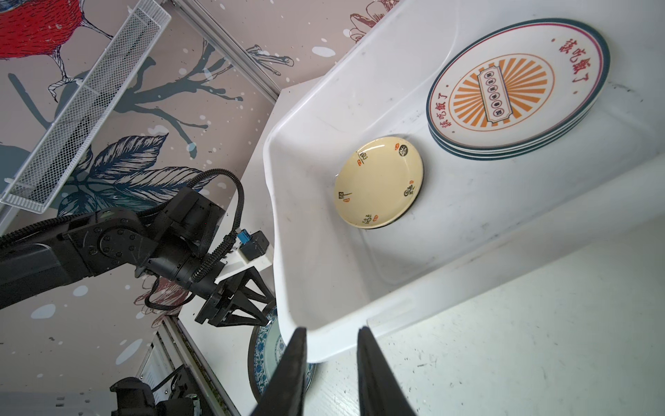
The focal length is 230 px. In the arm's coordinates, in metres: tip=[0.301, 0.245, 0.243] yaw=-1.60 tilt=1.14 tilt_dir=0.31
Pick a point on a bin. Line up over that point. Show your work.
Bin: pixel (324, 144)
Where the gripper would land: (456, 351)
Offset right in the picture ≈ -0.116 m
Offset up in the picture ≈ 0.292 m
Picture right, in the arm's axes = (cos(yaw), sin(yaw)) = (cos(-1.60), sin(-1.60)) = (-0.029, -1.000)
Picture up, in the arm's axes = (-sin(yaw), cos(yaw)) = (1.000, -0.029)
Move = offset right × picture right + offset up × picture up = -0.116 × (-0.029, -1.000) + 0.292 × (1.000, -0.029) = (0.295, 0.108) m
Target = tip + move = (0.301, 0.245) + (0.295, 0.108) = (0.596, 0.353) m
Distance to move = √(0.295² + 0.108²) = 0.314 m
Already lined up (within 0.02 m)? 0.314 ≥ 0.02, so no
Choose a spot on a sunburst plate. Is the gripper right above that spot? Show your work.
Sunburst plate: pixel (518, 86)
Where the gripper would land: (456, 351)
Offset right in the picture ≈ 0.152 m
Offset up in the picture ≈ 0.263 m
Picture right, in the arm's axes = (cos(yaw), sin(yaw)) = (cos(-1.60), sin(-1.60)) = (-0.029, -1.000)
Picture up, in the arm's axes = (-sin(yaw), cos(yaw)) = (1.000, -0.029)
Move = offset right × picture right + offset up × picture up = 0.152 × (-0.029, -1.000) + 0.263 × (1.000, -0.029) = (0.259, -0.160) m
Target = tip + move = (0.301, 0.245) + (0.259, -0.160) = (0.560, 0.085) m
Distance to move = √(0.259² + (-0.160)²) = 0.304 m
Lined up (within 0.02 m)? 0.304 ≥ 0.02, so no
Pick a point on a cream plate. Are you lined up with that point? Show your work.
Cream plate: pixel (378, 182)
Where the gripper would land: (456, 351)
Offset right in the picture ≈ -0.054 m
Offset up in the picture ≈ 0.226 m
Picture right, in the arm's axes = (cos(yaw), sin(yaw)) = (cos(-1.60), sin(-1.60)) = (-0.029, -1.000)
Picture up, in the arm's axes = (-sin(yaw), cos(yaw)) = (1.000, -0.029)
Move = offset right × picture right + offset up × picture up = -0.054 × (-0.029, -1.000) + 0.226 × (1.000, -0.029) = (0.228, 0.047) m
Target = tip + move = (0.301, 0.245) + (0.228, 0.047) = (0.529, 0.292) m
Distance to move = √(0.228² + 0.047²) = 0.233 m
Lined up (within 0.02 m)? 0.233 ≥ 0.02, so no
